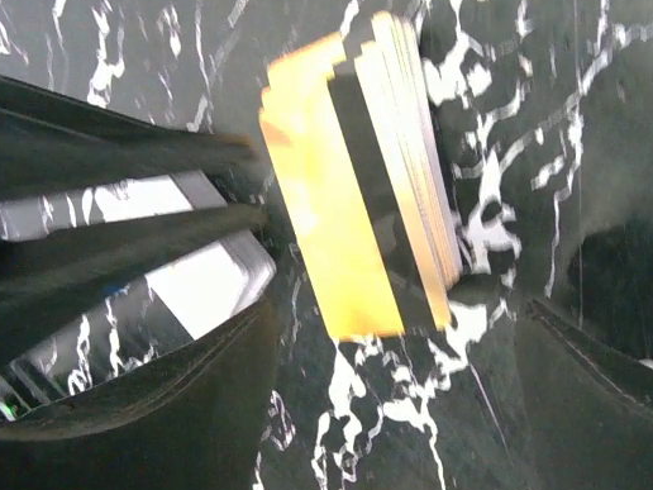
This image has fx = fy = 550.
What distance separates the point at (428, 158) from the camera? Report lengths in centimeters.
It's about 16.9cm away.

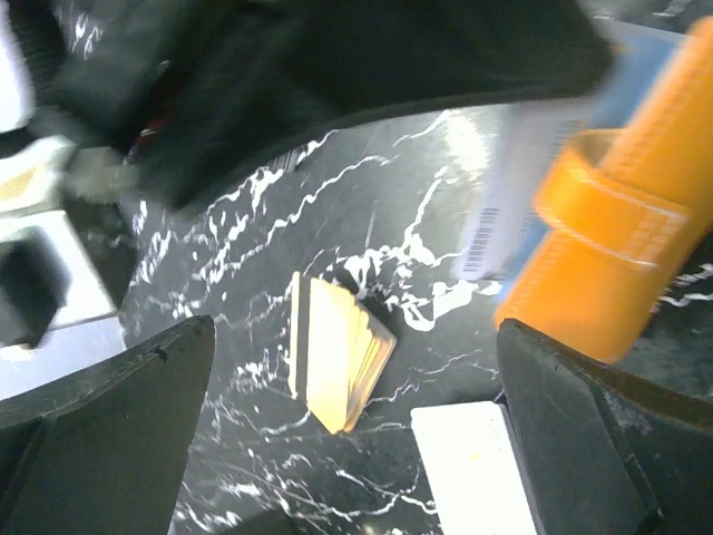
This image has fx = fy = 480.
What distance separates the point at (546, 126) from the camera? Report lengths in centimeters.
It's about 13.9cm away.

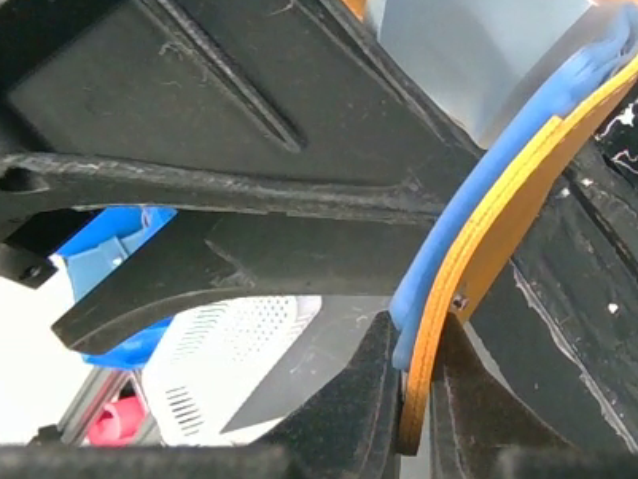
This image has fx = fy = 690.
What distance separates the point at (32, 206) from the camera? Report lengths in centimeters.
It's about 13.2cm away.

